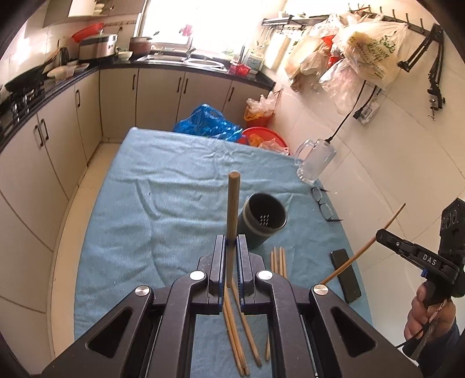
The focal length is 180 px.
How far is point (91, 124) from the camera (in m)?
1.019
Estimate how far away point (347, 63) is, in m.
0.451
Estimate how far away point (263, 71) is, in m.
1.416
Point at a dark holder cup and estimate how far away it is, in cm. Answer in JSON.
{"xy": [264, 215], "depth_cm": 35.1}
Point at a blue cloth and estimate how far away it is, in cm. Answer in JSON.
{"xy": [159, 214], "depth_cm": 34.5}
